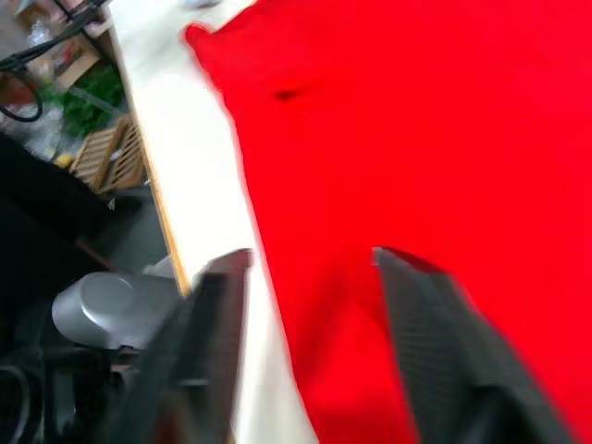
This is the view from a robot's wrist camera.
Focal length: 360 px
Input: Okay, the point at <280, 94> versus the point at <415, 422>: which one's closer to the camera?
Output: point at <415, 422>
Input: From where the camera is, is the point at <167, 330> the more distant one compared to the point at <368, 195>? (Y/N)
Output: N
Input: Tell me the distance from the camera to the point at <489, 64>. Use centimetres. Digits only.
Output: 20.5
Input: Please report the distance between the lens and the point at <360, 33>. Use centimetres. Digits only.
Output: 26.6
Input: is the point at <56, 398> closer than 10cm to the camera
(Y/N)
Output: N
